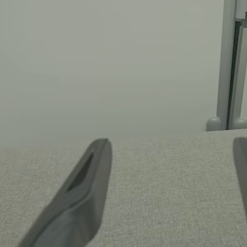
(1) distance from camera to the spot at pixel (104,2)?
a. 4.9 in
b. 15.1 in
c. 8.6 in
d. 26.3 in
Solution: d. 26.3 in
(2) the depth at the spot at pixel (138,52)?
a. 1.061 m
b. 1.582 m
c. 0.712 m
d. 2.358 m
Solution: c. 0.712 m
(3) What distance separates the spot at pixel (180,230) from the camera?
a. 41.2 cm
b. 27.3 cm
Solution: b. 27.3 cm
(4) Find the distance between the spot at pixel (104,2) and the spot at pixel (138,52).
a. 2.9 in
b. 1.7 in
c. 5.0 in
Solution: c. 5.0 in
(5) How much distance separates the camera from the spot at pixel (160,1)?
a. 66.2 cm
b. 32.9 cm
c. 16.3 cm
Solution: a. 66.2 cm
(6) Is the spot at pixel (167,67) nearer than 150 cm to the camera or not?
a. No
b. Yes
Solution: b. Yes
